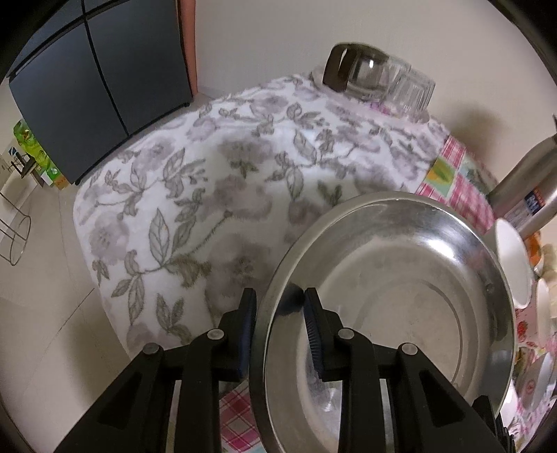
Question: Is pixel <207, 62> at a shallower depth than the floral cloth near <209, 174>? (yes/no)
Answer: No

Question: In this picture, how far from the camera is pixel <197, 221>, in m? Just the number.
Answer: 0.198

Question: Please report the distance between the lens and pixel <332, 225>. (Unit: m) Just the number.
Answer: 0.125

